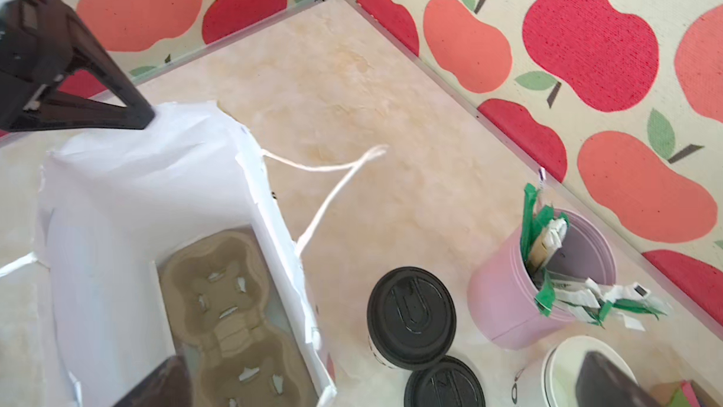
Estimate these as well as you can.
### Does a 0.1 meters opening suffice to grasp the plastic lid at (410, 316) across its width? (Y/N)
Y

### Find the depth of the plastic lid at (410, 316).
0.38 meters

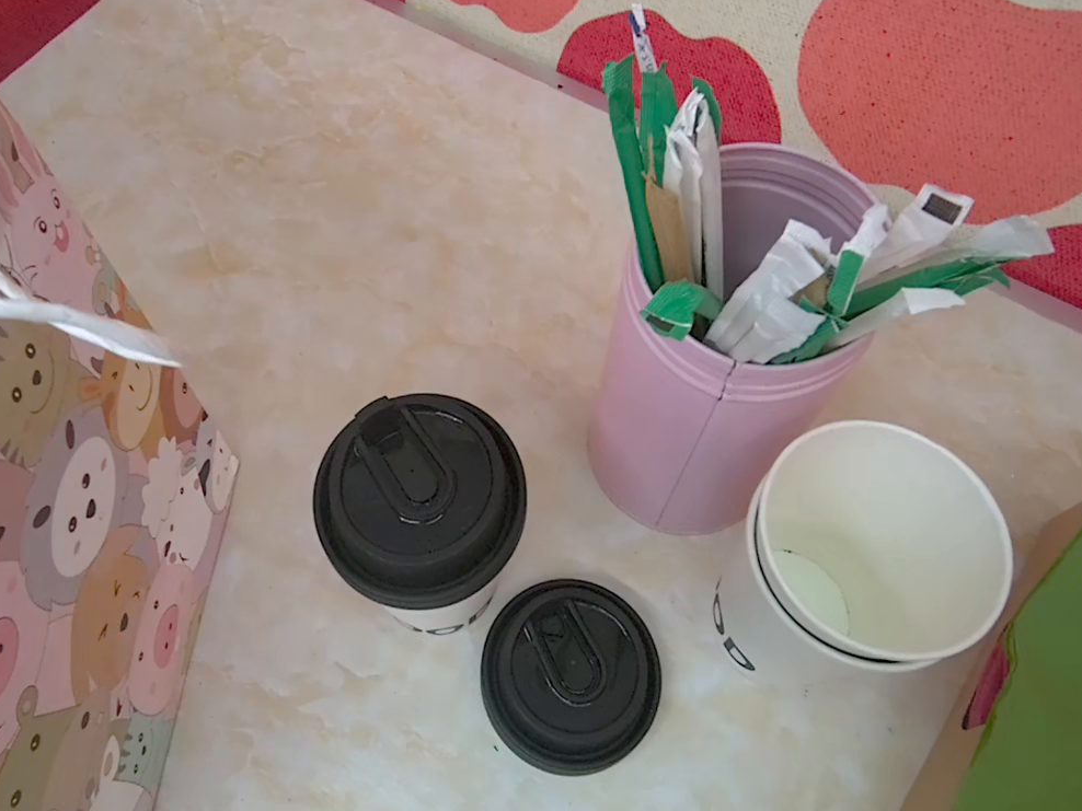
### Does a 0.041 meters opening suffice to grasp the black lid at (571, 665) across its width? (Y/N)
N

### Find the depth of the black lid at (571, 665).
0.36 meters

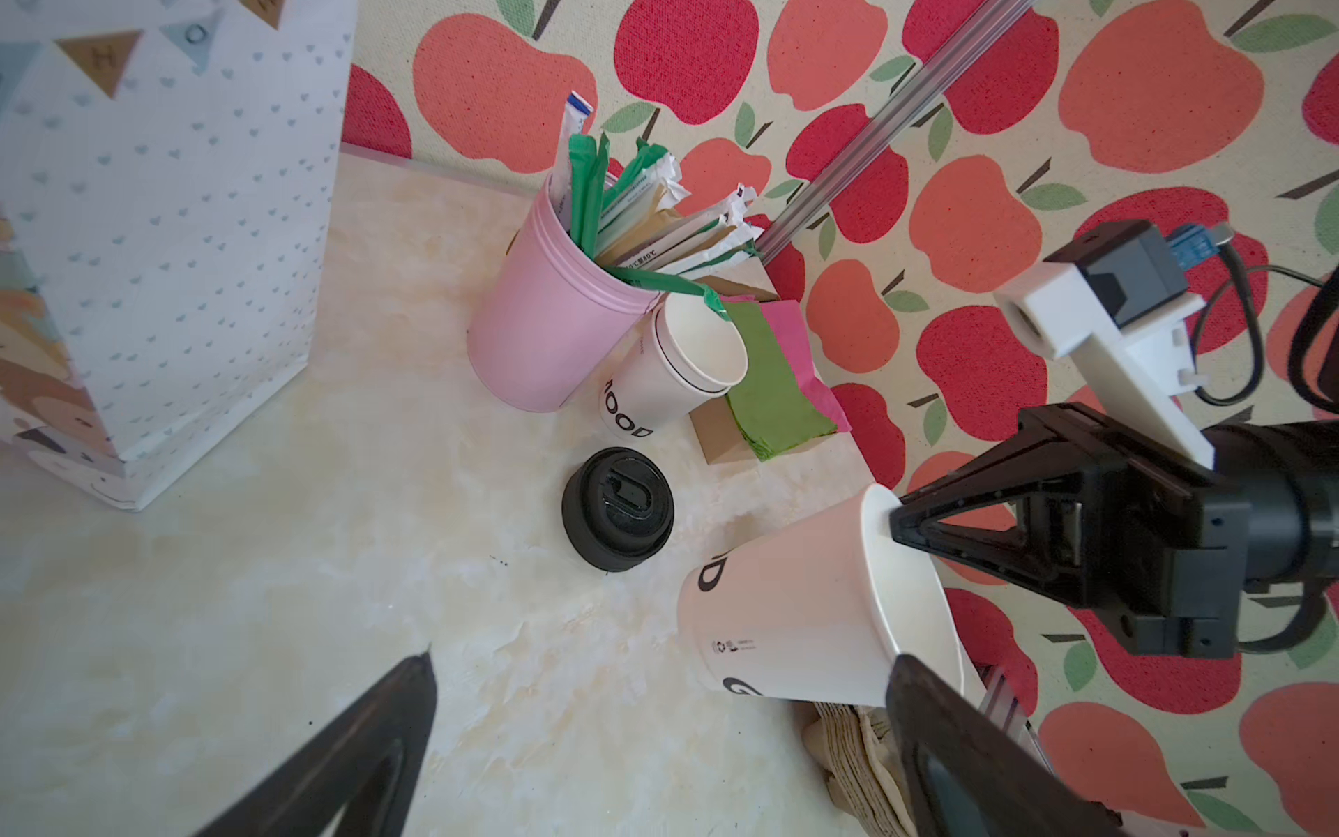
### Find the depth of the gift bag.
0.13 meters

